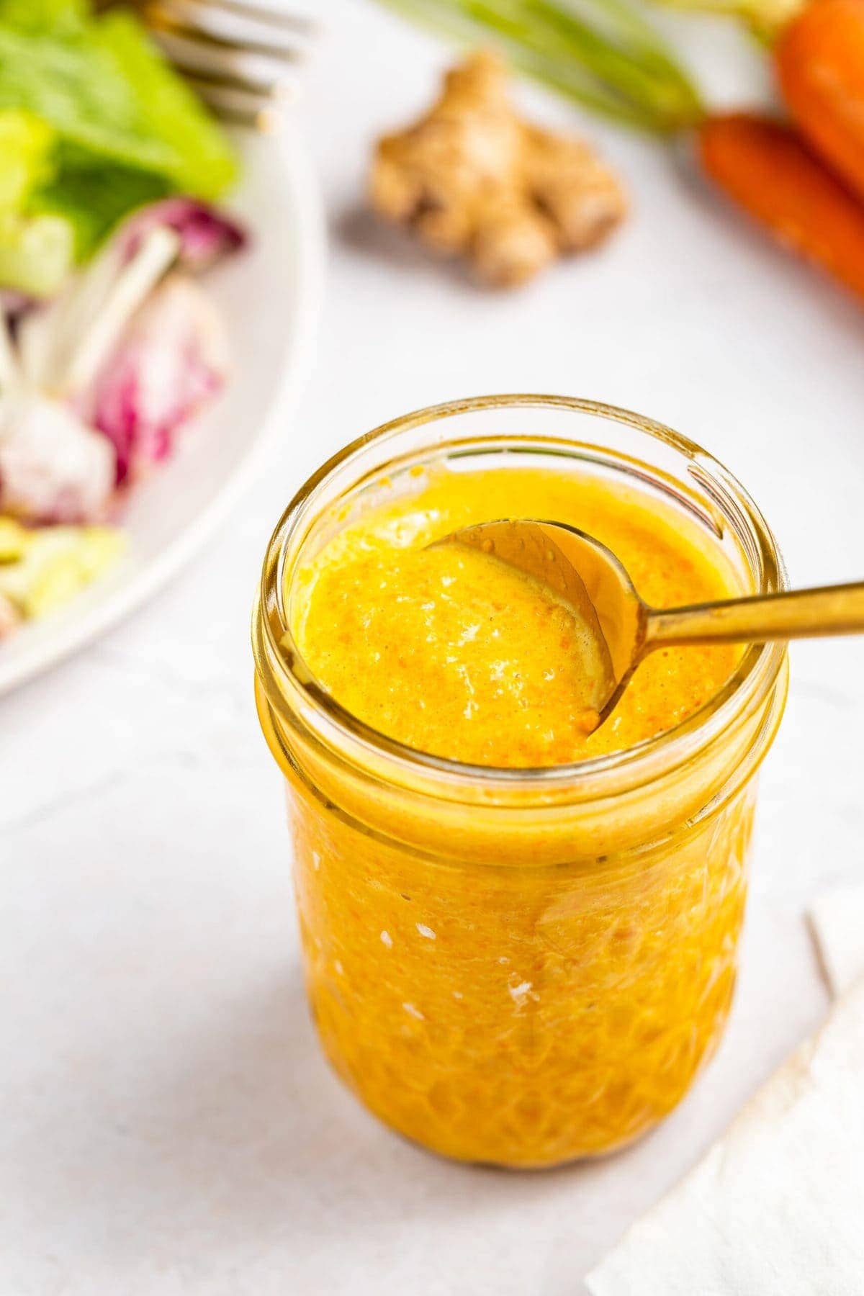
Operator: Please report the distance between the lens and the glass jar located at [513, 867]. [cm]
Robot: 30.2 centimetres
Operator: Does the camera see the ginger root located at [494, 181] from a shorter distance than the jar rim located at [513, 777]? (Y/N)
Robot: N
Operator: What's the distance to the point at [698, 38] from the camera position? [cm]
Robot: 57.6 centimetres
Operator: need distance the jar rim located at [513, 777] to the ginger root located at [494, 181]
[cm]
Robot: 26.0 centimetres
